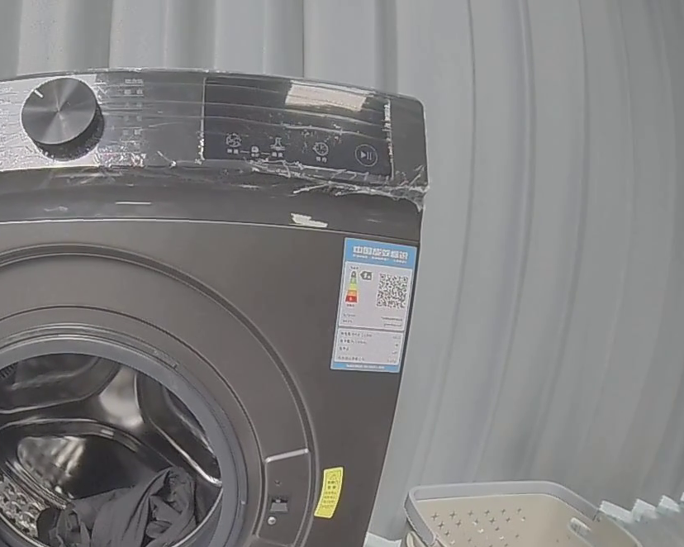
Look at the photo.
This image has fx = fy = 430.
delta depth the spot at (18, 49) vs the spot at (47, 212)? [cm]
My estimate is 44.1 centimetres.
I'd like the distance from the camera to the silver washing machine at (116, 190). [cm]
That's 30.8 centimetres.
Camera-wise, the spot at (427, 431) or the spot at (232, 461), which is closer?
Closer: the spot at (232, 461)
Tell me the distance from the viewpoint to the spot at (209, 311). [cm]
Maybe 34.3 centimetres.
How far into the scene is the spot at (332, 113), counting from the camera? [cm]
Estimated at 36.7 centimetres.
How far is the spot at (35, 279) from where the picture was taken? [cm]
29.7 centimetres.
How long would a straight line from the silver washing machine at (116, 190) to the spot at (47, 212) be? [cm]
About 5.9 centimetres apart.
